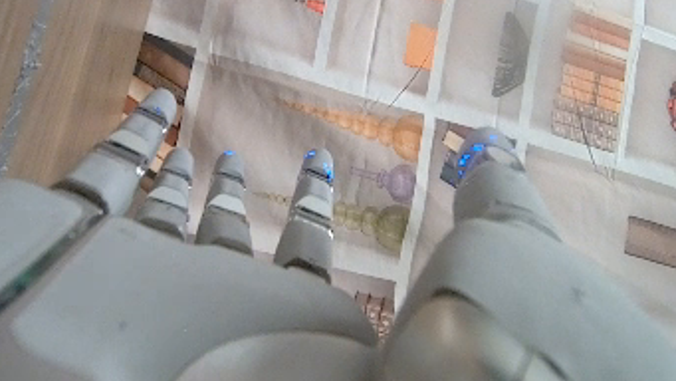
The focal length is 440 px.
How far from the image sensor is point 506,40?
0.625 meters

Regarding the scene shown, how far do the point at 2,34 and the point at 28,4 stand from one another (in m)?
0.027

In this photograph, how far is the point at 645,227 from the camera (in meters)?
0.691

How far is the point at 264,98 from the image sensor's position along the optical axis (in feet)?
1.786

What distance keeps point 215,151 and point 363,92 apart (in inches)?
8.04

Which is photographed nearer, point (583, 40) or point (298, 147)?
point (298, 147)

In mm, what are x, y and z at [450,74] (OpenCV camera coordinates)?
(150, -148, 608)

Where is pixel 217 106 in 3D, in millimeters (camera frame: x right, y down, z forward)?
(-152, -98, 531)

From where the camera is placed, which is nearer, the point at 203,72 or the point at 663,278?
the point at 203,72

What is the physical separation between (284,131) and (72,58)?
0.915ft

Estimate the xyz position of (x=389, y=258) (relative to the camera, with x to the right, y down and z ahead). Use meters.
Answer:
(0.064, 0.079, 0.601)

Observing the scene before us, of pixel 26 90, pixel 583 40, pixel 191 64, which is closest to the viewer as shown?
pixel 26 90

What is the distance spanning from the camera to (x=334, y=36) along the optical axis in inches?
22.29

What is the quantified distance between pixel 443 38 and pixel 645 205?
1.210 ft

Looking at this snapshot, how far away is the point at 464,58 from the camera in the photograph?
0.612 m

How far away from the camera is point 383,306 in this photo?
59.8 cm

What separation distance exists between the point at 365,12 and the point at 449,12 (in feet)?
0.384

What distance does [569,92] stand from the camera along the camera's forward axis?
2.143 ft

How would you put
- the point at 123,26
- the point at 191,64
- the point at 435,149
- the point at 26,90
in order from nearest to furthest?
the point at 26,90
the point at 123,26
the point at 191,64
the point at 435,149

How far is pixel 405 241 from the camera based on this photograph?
23.66 inches

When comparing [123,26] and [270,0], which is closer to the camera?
[123,26]

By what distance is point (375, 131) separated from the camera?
0.580 m

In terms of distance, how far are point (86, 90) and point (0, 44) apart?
148 millimetres
